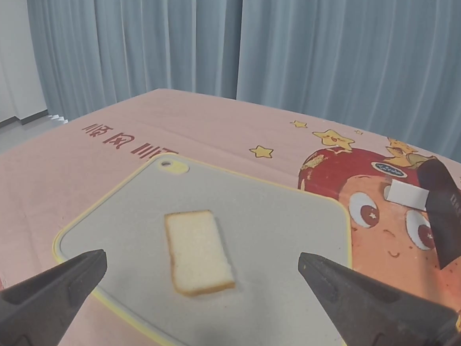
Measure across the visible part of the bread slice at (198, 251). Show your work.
Actual span ~ 4.3 cm
Edges: (170, 256), (223, 247)
Apparent span = sqrt((223 - 170)**2 + (256 - 247)**2) = 54 px
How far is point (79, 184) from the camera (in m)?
0.243
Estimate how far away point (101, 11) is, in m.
1.260
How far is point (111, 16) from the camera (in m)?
1.237
